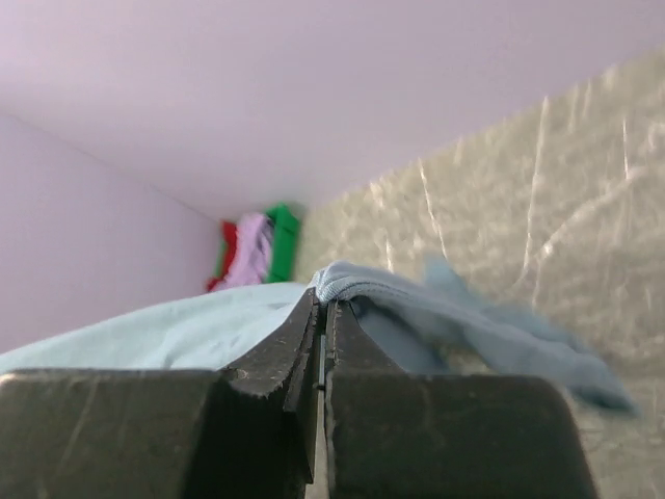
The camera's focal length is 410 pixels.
| the spot at pixel x=568, y=127 range from camera | 24.1 inches |
| closer to viewer the spot at pixel x=20, y=67 vs the spot at pixel x=234, y=213 | the spot at pixel x=20, y=67 |
| the spot at pixel x=597, y=415 camera distance | 17.2 inches |
| farther from lens, the spot at pixel x=241, y=24 or the spot at pixel x=184, y=456 | the spot at pixel x=241, y=24 |
| direct distance the spot at pixel x=597, y=415–the spot at pixel x=234, y=213 | 34.8 inches |
